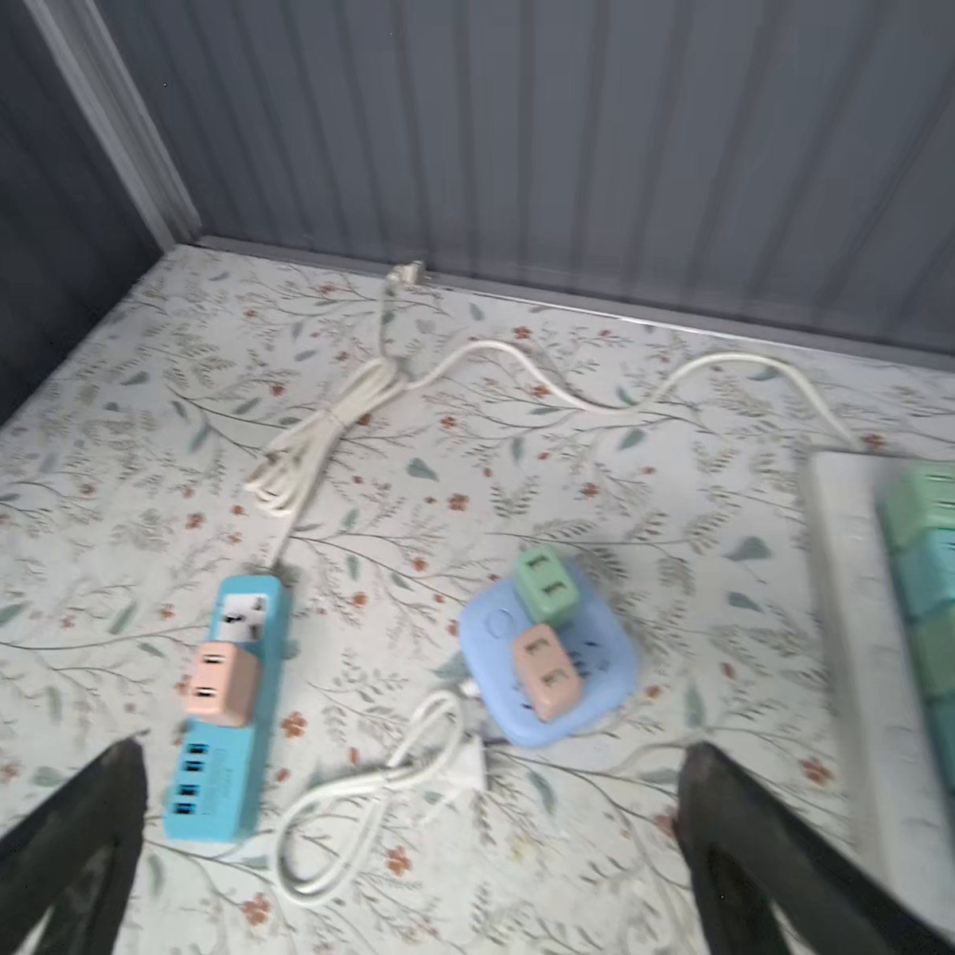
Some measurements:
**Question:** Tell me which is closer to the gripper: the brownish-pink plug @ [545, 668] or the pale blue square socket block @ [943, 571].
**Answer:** The brownish-pink plug, it's closer.

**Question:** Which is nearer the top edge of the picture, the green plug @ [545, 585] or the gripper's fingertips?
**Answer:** The green plug @ [545, 585] is closer to the top edge than the gripper's fingertips.

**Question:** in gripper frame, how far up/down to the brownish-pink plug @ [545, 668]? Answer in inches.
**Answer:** The up/down offset of the brownish-pink plug @ [545, 668] from the tool axis, in the tool frame, is 5.5 in down.

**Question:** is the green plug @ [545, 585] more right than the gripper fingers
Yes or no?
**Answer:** Yes.

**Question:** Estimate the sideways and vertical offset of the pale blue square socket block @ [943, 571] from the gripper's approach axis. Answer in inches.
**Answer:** Move the gripper 11.5 in to the right and 3.7 in down.

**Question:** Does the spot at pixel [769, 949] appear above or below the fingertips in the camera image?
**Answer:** The spot at pixel [769, 949] appears below the fingertips in the camera image.

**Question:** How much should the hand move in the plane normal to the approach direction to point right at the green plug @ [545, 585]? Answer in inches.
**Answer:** Aligning the claw with the green plug @ [545, 585] in the tool frame takes 3.2 in to the right and 4.6 in down.

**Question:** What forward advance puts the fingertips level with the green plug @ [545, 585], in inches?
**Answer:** Around 7.7 in to go.

